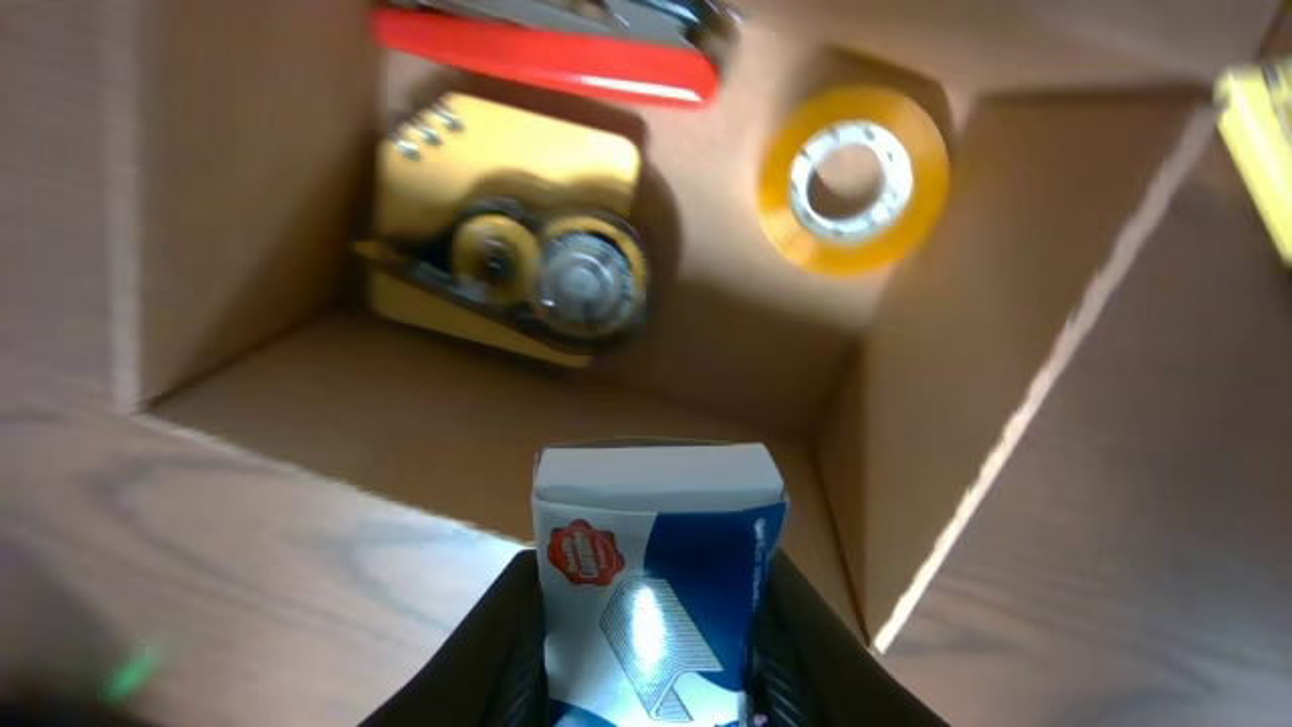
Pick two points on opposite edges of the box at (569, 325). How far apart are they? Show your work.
Real span ≈ 20.2 cm
Edges: (114, 325), (1093, 325)
Apparent span = 1093 − 114 = 979 px
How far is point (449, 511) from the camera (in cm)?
15.6
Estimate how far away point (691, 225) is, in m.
0.220
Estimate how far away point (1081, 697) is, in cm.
27.9
